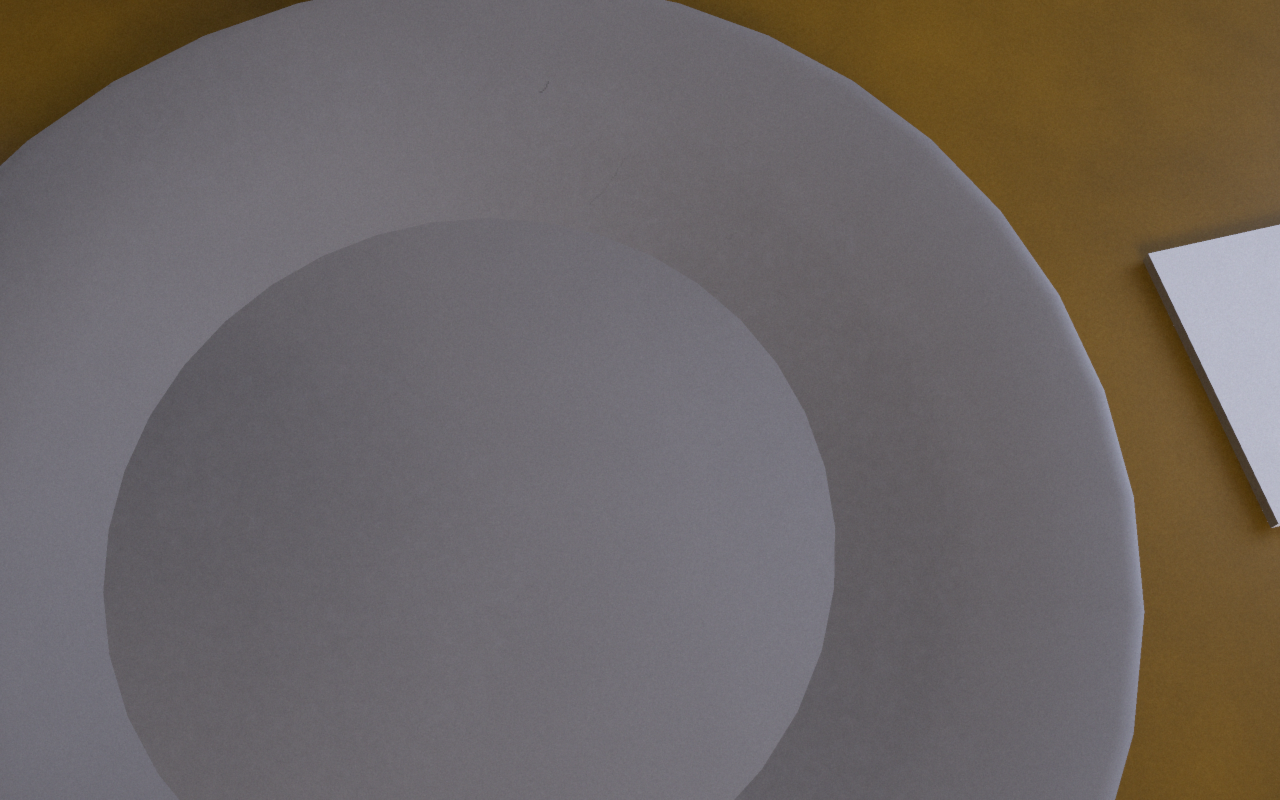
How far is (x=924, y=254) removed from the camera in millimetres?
249

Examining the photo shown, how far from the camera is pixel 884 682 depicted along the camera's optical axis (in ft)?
0.73

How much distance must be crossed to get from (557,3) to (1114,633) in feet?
0.58

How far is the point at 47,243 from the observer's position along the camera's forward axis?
0.816 feet

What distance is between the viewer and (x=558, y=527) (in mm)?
238

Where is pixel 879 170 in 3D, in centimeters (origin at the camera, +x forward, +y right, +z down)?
(25.5, 5.2, -5.0)

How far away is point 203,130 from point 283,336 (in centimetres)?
5.0

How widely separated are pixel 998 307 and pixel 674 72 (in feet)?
0.29

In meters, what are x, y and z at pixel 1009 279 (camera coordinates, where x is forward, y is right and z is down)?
(0.243, 0.076, -0.025)

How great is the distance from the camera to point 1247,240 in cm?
26.7

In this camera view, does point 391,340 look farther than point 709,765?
Yes

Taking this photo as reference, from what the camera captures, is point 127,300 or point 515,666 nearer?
point 515,666

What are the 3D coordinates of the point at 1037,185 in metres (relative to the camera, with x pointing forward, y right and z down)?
(0.276, 0.093, -0.050)

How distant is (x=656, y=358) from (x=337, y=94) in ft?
0.31

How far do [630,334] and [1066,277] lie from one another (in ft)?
0.33

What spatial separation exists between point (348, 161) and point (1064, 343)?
15.9cm

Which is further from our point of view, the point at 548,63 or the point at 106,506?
the point at 548,63

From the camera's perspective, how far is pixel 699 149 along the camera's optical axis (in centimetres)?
26.4

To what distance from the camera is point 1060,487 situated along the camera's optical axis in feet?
0.74

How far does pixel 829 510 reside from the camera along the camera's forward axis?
0.24m

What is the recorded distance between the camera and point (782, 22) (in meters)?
0.29
